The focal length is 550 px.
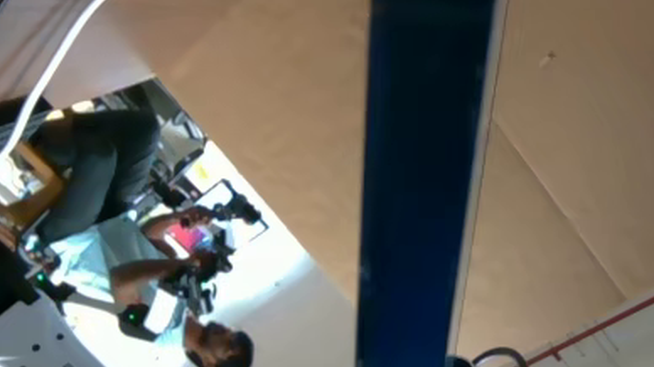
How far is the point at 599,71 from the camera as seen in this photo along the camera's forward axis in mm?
796

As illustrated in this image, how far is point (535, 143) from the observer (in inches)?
33.49

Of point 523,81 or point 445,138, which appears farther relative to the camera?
point 523,81

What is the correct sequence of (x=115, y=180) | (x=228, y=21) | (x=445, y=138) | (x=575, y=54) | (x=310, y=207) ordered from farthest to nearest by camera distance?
1. (x=115, y=180)
2. (x=310, y=207)
3. (x=228, y=21)
4. (x=575, y=54)
5. (x=445, y=138)

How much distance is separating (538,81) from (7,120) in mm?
692

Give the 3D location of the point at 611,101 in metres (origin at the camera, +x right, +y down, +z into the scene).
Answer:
(0.427, -0.123, 0.803)

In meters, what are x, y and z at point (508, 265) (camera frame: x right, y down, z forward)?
(0.314, 0.142, 0.922)

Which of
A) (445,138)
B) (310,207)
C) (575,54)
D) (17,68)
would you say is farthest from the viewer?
(310,207)

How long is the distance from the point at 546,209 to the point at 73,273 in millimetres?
1506

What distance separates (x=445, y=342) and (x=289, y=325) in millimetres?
4254

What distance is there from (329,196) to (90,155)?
104.7 centimetres

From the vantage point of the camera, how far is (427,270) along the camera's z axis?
6.6cm

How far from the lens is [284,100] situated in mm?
946

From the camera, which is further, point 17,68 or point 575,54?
point 575,54

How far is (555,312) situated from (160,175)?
1.949m

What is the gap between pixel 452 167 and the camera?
6.0 centimetres

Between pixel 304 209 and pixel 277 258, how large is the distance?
3.052 meters

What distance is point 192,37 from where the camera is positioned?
36.19 inches

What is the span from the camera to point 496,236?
2.999 ft

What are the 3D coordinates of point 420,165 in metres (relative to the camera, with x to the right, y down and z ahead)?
(0.011, -0.002, 0.061)

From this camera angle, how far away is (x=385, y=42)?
5.7cm

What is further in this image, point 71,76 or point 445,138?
point 71,76

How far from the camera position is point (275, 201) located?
101.3cm
